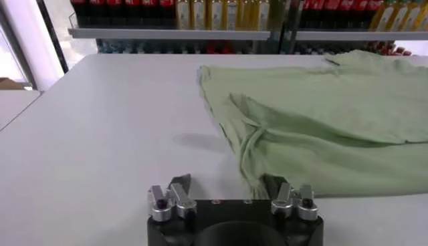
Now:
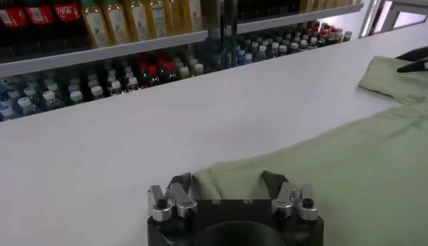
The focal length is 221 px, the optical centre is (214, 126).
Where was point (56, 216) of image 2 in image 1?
[136, 94]
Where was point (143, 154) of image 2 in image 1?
[188, 82]
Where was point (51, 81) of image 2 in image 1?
[141, 49]
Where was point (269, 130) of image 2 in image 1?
[273, 90]
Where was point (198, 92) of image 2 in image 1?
[237, 62]
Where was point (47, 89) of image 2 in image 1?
[137, 53]
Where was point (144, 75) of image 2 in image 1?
hidden
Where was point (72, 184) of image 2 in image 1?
[146, 85]
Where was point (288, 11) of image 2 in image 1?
[356, 26]
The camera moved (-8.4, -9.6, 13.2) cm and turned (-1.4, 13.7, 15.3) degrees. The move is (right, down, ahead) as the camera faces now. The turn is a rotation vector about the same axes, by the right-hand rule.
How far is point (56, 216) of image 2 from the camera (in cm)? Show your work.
In image 1: (136, 94)
Lens distortion: small
With the camera's turn undone = (136, 94) rotated by (1.4, -13.7, -15.3) degrees = (62, 116)
Parallax in y = 116 - 216 = -100 px
Pixels from centre = 116 - 126 = -10 px
Depth = (focal length × move down - pixels from centre × move ahead) / parallax = (221 × (-9.6) - (-10) × 13.2) / (-100) = (-2121.6 - (-132)) / (-100) = -1989.6 / (-100) = 19.9 cm
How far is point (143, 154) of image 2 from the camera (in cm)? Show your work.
In image 1: (188, 82)
Lens distortion: small
With the camera's turn undone = (188, 82) rotated by (1.4, -13.7, -15.3) degrees = (120, 90)
Parallax in y = 90 - 154 = -64 px
Pixels from centre = 90 - 126 = -36 px
Depth = (focal length × move down - pixels from centre × move ahead) / parallax = (221 × (-9.6) - (-36) × 13.2) / (-64) = (-2121.6 - (-475.2)) / (-64) = -1646.4 / (-64) = 25.7 cm
